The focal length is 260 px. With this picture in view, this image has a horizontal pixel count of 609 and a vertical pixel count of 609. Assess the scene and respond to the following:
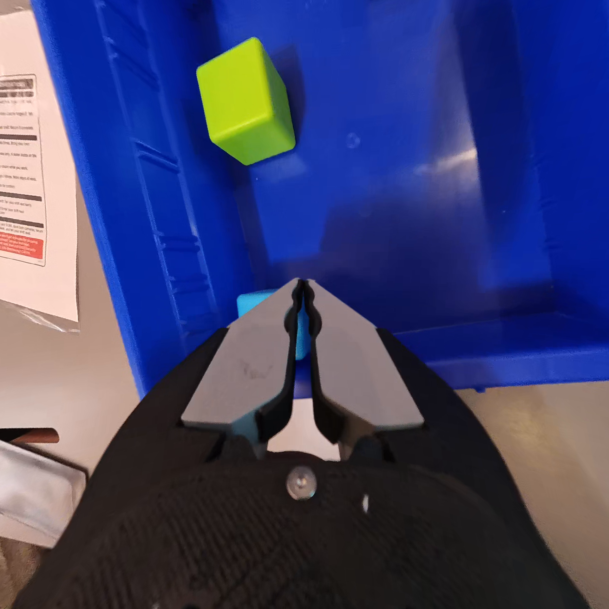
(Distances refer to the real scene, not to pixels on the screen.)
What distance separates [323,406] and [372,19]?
8.58 inches

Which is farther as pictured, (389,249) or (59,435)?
(59,435)

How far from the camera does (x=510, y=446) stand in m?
0.165

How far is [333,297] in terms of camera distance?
11.4 cm

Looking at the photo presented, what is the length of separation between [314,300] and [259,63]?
0.130 metres

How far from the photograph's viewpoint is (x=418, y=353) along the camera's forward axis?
0.137 metres

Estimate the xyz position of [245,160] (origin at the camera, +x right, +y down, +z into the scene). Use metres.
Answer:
(-0.041, -0.100, 0.177)

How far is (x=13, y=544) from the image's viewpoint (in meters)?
2.026

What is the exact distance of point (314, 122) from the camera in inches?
6.71

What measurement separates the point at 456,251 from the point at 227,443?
16.1 cm

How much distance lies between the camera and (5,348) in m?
0.319

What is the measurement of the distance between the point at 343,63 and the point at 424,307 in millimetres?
162

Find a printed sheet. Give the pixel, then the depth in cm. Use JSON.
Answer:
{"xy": [29, 165], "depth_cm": 25.9}

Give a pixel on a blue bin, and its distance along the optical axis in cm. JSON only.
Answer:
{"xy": [158, 230], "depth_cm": 13.0}

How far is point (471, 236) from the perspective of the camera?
153 mm

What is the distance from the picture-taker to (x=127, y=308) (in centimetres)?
11.2

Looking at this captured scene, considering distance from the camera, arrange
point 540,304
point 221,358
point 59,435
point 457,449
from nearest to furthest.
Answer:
point 457,449 < point 221,358 < point 540,304 < point 59,435

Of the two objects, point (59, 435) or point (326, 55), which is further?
point (59, 435)

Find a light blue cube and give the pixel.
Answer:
(252, 302)

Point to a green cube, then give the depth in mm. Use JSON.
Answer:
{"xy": [244, 102], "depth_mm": 140}

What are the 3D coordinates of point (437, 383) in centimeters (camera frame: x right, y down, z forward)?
(3.9, 2.3, 7.4)
